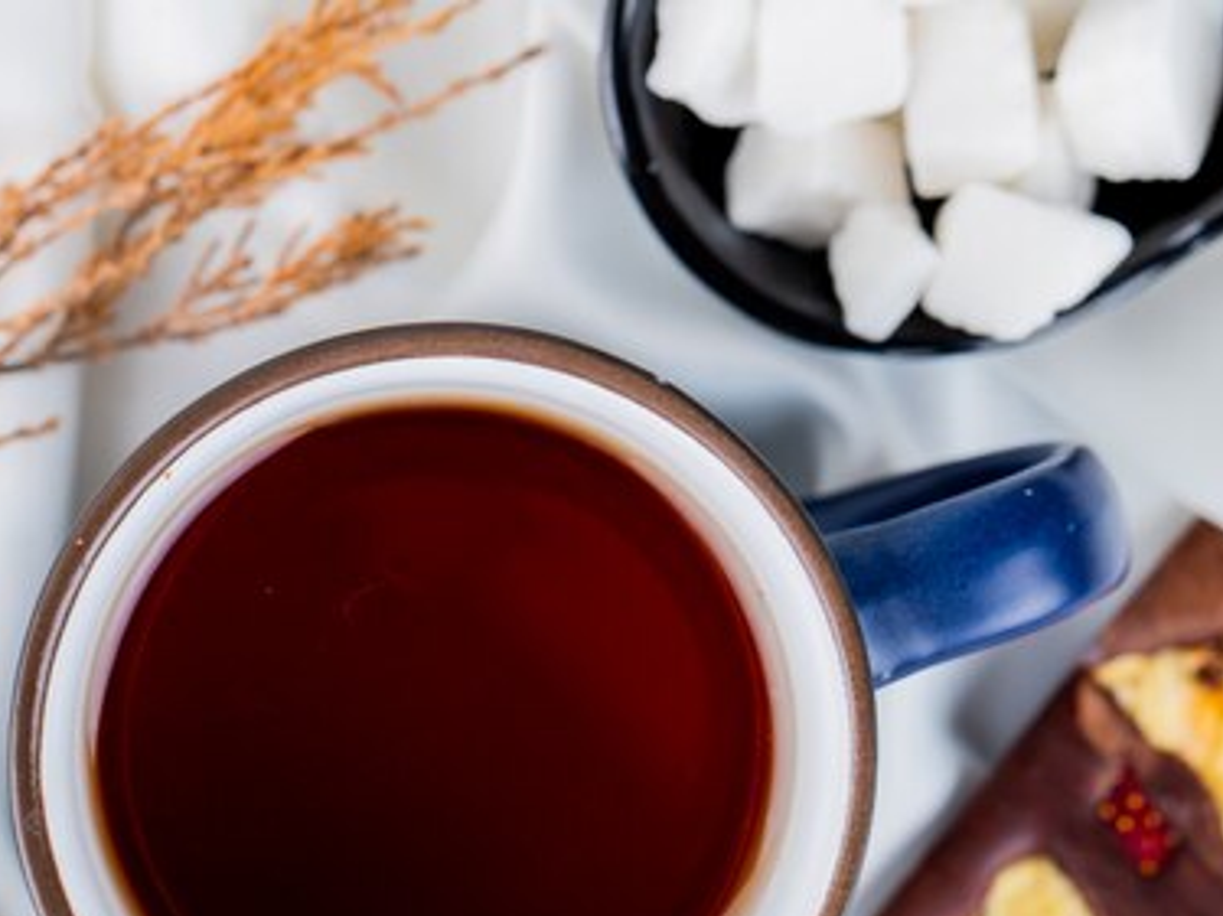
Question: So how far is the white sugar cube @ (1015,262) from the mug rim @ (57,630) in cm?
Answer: Straight line: 11 cm.

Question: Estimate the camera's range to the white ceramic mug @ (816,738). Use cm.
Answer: Estimated at 36 cm.

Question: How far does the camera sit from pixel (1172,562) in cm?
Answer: It's 42 cm away.

